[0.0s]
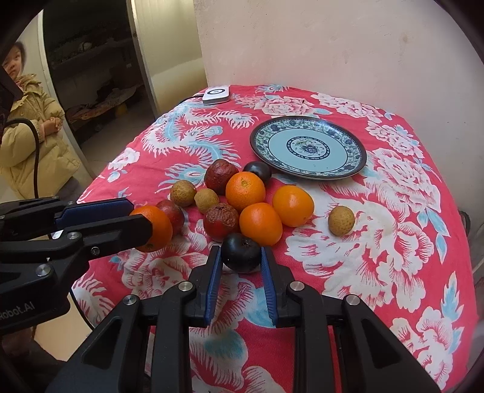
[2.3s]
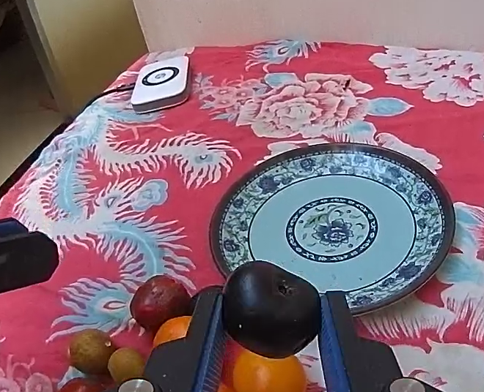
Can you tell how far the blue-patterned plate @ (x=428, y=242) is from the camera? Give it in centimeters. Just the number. 24.2
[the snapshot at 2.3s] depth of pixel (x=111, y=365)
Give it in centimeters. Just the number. 21.3
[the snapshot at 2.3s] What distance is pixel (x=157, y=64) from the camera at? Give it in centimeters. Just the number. 49.7
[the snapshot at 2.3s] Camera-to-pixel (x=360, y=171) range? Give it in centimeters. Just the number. 30.7
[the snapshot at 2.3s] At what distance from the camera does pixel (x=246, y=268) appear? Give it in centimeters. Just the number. 11.9
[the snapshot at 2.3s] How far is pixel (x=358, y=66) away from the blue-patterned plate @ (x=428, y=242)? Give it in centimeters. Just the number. 24.8
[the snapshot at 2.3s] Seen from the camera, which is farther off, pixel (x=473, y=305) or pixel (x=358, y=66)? pixel (x=358, y=66)
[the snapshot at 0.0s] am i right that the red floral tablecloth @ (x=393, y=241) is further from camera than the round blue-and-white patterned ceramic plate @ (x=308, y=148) No
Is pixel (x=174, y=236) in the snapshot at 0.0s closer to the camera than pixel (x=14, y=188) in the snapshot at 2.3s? Yes
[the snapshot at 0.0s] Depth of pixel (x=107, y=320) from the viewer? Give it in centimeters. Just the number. 4.9
